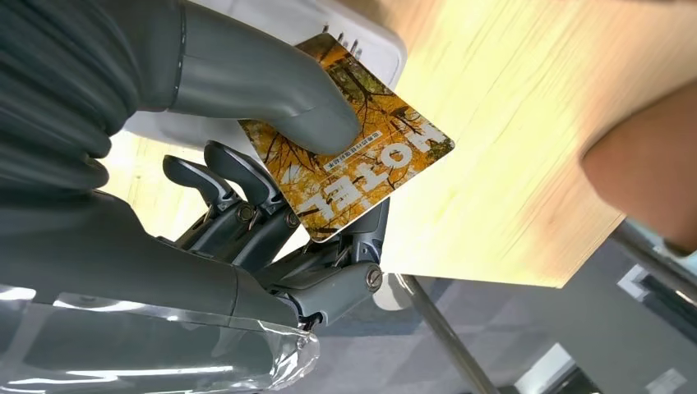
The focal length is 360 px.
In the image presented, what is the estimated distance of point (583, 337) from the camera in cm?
80.9

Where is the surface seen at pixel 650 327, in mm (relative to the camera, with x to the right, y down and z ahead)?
(638, 266, 737)

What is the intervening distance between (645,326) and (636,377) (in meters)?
0.109

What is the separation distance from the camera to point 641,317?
75.7 centimetres

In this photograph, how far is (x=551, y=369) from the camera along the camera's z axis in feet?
8.241

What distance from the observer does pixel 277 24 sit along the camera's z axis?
14.5 centimetres

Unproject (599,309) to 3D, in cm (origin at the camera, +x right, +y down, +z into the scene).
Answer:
(58.8, 25.0, 81.6)

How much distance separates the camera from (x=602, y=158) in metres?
0.330

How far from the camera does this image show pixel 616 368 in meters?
0.745

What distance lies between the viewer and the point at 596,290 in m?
0.841

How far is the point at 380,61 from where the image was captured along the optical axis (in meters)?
0.166

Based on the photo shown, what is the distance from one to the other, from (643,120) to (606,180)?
2.39 inches

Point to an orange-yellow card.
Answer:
(362, 164)
